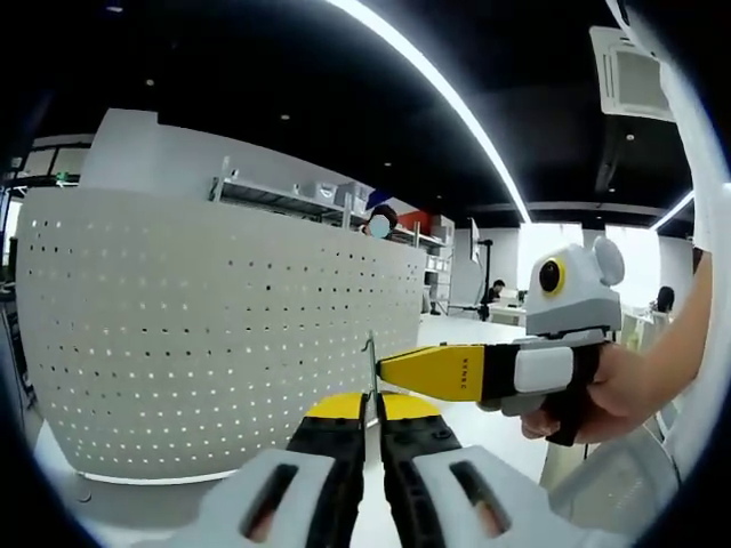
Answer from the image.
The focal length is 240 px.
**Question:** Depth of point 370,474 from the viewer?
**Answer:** It's 0.29m away.

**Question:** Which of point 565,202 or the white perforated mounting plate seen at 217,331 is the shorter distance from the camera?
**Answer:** The white perforated mounting plate seen at 217,331 is the nearer one.

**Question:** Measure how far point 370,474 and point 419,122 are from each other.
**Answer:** Estimated: 3.00m.

